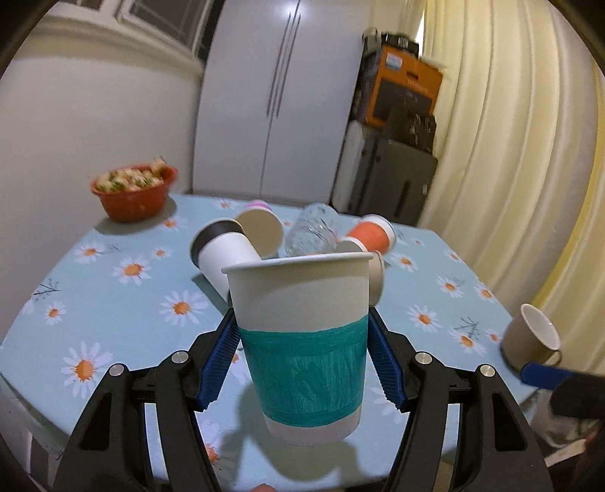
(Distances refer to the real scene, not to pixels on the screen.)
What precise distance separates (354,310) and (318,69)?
163.3 cm

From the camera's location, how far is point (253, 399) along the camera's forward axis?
0.162m

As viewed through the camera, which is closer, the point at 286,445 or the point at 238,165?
the point at 286,445

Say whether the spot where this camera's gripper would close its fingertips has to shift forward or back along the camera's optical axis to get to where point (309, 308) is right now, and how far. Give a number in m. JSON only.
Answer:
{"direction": "back", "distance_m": 0.049}

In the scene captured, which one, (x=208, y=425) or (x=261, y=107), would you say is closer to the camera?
(x=208, y=425)

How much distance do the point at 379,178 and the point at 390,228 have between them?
88.3 cm

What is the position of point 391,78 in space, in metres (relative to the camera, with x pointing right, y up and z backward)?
(0.506, 1.008, -1.002)

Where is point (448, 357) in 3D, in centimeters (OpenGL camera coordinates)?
(17.9, -12.8, -22.8)

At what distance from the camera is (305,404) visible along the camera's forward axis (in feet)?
0.273

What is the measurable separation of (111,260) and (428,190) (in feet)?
4.593

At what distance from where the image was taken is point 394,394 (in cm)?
6.8

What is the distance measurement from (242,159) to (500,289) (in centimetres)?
164.0

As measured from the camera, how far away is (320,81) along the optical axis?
1223mm

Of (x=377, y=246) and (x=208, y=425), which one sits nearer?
(x=208, y=425)

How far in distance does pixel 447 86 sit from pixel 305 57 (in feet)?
3.001

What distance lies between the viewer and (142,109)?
0.664 metres

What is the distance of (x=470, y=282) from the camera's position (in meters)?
0.397

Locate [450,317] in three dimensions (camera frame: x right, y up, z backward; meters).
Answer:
(0.221, -0.096, -0.293)

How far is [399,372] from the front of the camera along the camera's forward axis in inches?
2.76

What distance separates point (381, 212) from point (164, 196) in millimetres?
1107

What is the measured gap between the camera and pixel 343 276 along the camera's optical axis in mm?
85

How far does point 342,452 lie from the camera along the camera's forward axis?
13.1 cm

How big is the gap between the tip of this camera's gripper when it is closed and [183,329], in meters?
0.146

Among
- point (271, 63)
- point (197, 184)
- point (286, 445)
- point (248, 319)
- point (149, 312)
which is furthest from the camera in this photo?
point (197, 184)

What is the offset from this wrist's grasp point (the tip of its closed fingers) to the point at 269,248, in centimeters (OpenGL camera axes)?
(-4.8, 4.1, -19.7)

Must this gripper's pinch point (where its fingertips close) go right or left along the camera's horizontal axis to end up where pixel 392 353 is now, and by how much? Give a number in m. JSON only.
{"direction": "right", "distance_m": 0.034}

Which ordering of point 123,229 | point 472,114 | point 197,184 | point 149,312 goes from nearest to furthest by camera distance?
point 149,312 → point 123,229 → point 472,114 → point 197,184
